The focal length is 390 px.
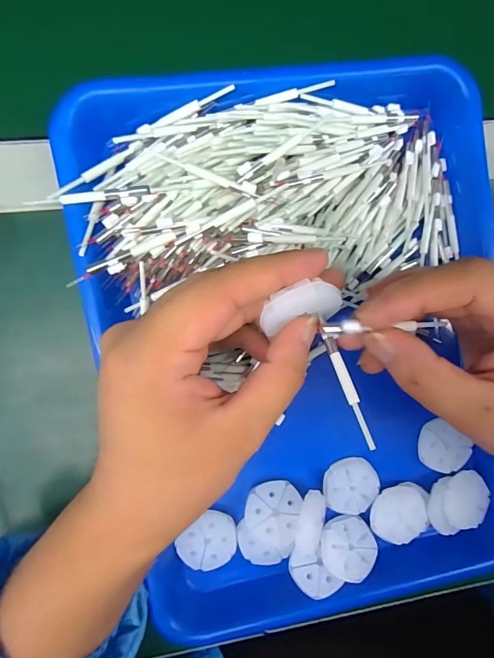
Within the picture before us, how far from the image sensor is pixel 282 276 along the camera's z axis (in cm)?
16.2

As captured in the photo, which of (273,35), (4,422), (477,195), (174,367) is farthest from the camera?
(273,35)

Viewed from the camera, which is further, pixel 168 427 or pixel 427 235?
pixel 427 235

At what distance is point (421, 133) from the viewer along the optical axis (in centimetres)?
24.6

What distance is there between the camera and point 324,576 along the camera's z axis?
0.25 m

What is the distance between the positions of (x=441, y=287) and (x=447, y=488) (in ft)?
0.55

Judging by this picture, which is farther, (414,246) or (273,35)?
(273,35)

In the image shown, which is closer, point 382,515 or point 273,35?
point 382,515

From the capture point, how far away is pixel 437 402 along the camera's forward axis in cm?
16.3

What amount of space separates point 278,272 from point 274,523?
169mm

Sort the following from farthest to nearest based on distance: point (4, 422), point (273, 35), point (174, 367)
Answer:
point (273, 35) → point (4, 422) → point (174, 367)

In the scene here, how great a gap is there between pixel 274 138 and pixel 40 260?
0.17 m

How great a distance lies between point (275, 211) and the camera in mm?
225

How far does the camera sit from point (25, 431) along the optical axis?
0.27 metres

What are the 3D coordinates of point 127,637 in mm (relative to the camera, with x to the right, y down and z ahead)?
(-64, 169, 222)

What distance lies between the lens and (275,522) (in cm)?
24.6

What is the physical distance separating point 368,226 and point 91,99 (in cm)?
16.9

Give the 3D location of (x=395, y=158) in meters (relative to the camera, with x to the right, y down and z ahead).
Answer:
(0.096, -0.109, 0.243)

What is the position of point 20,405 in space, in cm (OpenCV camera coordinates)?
(-14.0, 4.8, 26.7)

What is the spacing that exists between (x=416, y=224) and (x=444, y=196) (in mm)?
26

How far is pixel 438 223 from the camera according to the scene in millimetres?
247

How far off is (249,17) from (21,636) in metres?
0.89

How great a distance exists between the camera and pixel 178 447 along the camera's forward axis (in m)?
0.16
